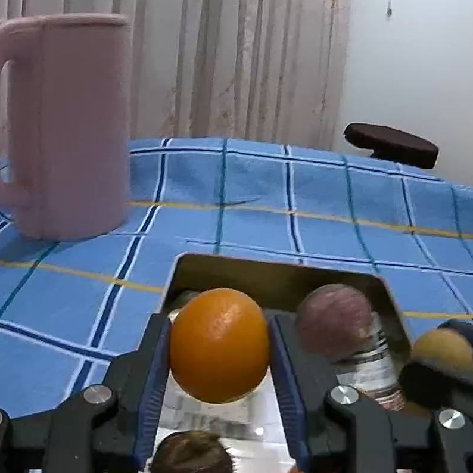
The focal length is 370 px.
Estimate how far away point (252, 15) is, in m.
1.382
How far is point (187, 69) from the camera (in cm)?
128.2
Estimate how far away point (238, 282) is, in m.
0.262
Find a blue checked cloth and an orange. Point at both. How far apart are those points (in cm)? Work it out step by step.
Blue checked cloth: at (9, 321), depth: about 22.5 cm
Orange: at (217, 335), depth: about 10.6 cm
Offset in the image plane: about 15.1 cm
Depth offset = 22.5 - 10.6 = 11.9 cm
Total distance = sqrt(offset in the image plane^2 + depth offset^2) = sqrt(15.1^2 + 11.9^2) = 19.2 cm
